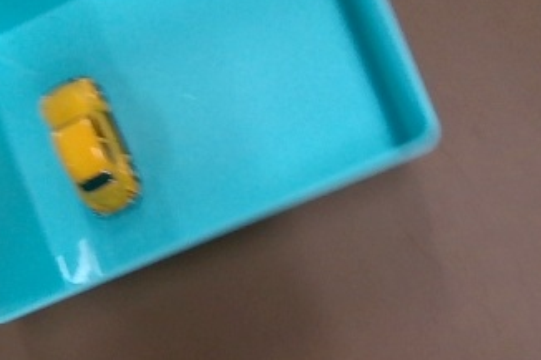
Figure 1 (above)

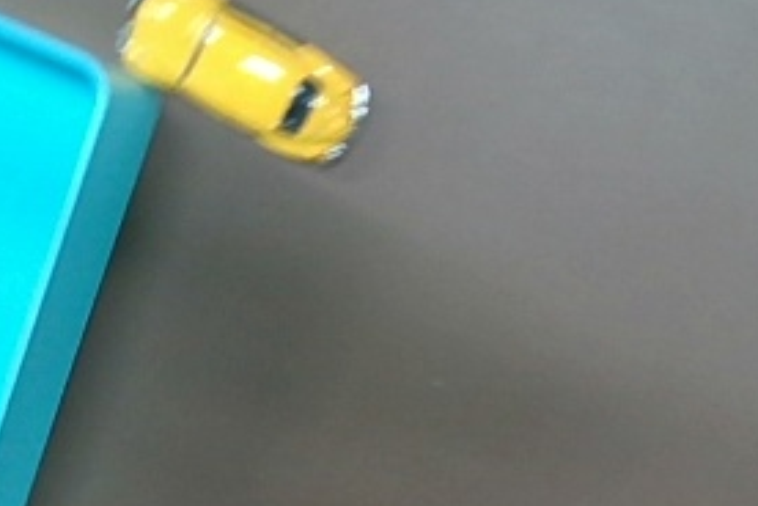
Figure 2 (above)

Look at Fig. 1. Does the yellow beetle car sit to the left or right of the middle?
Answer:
Left.
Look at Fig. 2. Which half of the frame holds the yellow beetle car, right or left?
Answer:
Left.
